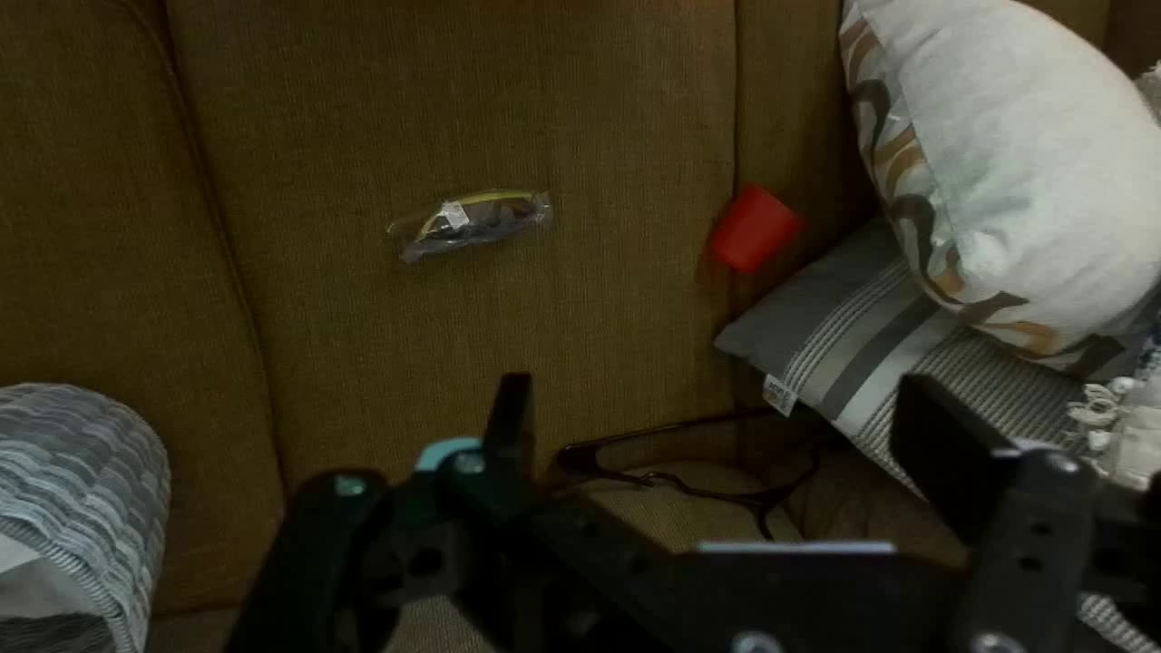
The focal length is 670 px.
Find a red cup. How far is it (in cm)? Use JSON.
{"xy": [759, 225], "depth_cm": 71.2}
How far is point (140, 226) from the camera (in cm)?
60.1
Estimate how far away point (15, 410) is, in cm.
52.5
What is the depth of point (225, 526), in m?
0.699
